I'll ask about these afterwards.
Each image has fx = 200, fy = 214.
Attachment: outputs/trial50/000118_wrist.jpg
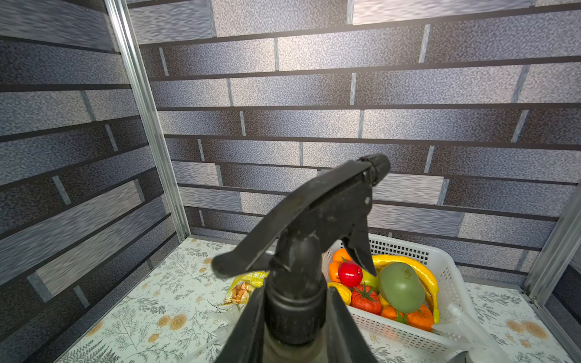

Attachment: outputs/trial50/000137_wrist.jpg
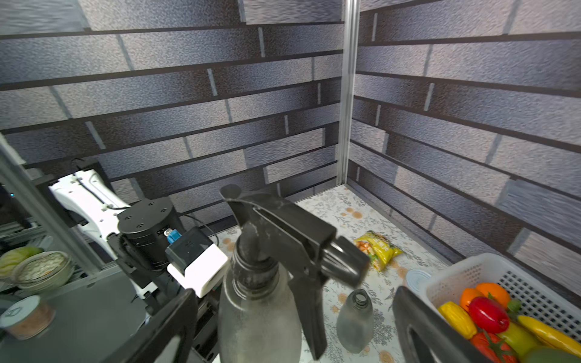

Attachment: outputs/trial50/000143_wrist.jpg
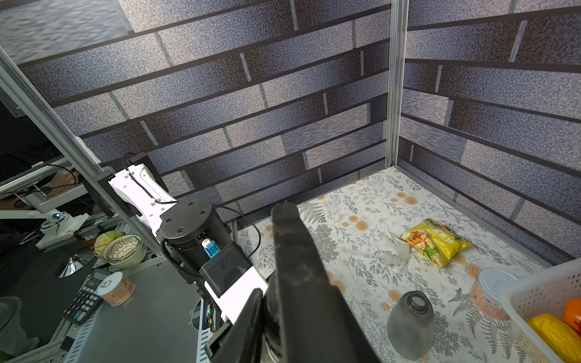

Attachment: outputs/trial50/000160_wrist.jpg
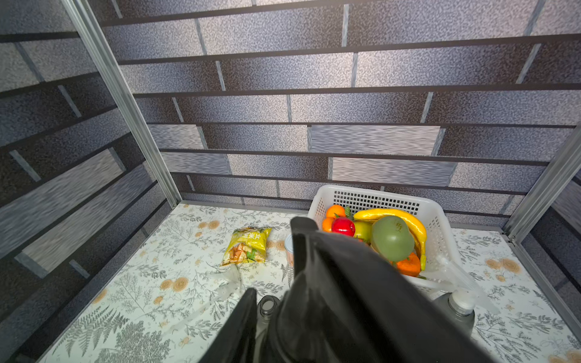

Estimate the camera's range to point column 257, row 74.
0.544 metres
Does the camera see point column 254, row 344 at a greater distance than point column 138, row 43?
No
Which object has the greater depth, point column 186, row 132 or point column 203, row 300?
Point column 186, row 132
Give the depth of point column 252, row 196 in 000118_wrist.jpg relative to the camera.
0.737 metres
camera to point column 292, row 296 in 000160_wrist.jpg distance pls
0.079 metres
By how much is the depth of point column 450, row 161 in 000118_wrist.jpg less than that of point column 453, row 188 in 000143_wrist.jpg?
0.147 metres
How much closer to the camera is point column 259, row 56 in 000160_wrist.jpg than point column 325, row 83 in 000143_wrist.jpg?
0.164 metres
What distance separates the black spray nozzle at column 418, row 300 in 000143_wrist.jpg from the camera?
0.349 metres
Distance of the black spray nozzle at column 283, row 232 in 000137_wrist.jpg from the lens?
0.097 metres
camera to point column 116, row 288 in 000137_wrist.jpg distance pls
0.629 metres
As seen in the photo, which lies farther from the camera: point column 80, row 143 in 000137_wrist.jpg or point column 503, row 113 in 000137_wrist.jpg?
Point column 80, row 143 in 000137_wrist.jpg
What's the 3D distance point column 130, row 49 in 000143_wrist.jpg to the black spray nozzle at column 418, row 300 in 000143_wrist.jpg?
0.805 metres
